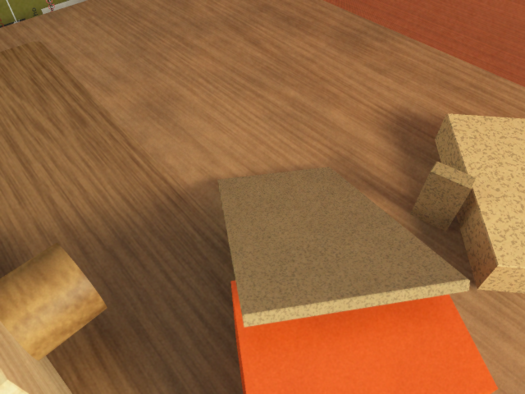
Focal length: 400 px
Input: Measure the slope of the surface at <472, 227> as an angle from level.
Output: 90°
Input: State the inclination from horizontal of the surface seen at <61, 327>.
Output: 79°
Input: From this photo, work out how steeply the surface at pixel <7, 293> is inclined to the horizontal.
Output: 0°
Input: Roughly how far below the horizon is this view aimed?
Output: 49°
